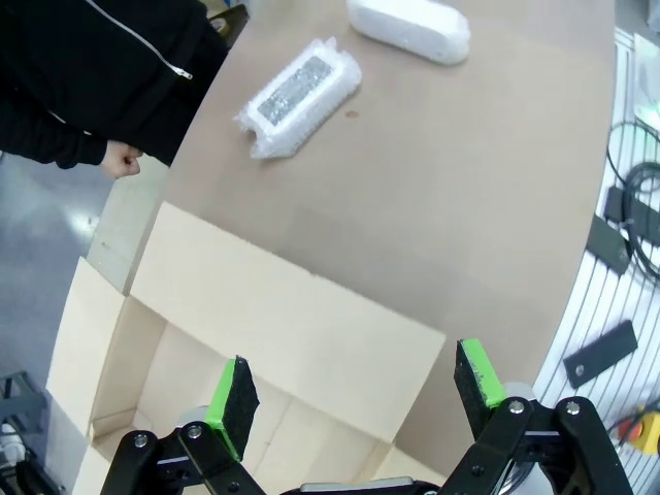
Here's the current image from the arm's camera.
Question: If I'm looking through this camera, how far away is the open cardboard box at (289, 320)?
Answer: 0.363 m

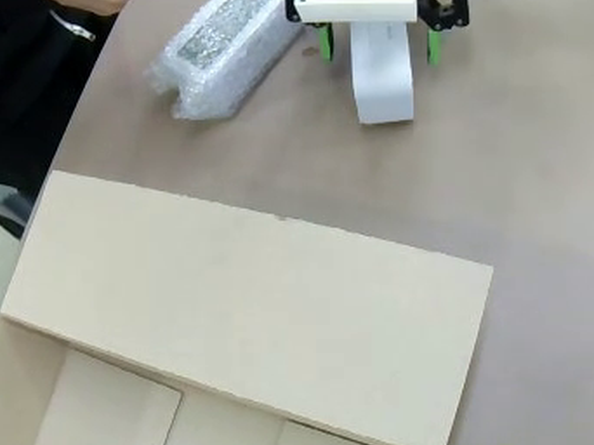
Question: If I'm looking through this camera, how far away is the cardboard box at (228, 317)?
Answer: 0.402 m

